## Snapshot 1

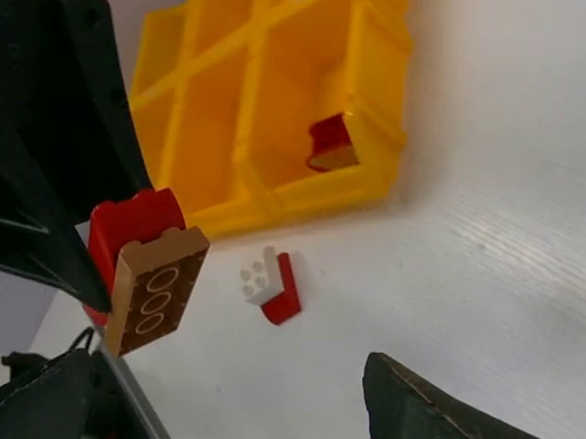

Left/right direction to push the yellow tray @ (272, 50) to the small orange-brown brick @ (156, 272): left.
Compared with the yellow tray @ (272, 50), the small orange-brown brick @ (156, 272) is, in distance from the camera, closer.
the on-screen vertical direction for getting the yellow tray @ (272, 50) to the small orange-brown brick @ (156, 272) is down
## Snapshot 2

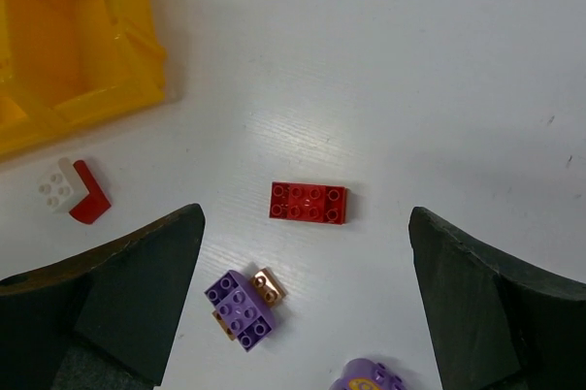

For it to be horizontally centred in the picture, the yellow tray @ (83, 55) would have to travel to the right.
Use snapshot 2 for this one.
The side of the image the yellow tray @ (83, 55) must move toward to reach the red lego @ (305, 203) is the right.
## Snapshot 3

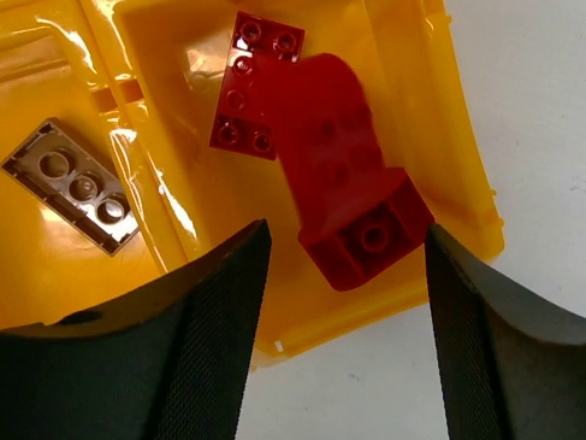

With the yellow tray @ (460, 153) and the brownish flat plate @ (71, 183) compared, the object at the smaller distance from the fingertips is the yellow tray.
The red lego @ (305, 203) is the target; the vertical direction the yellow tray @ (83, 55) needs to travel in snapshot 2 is down.
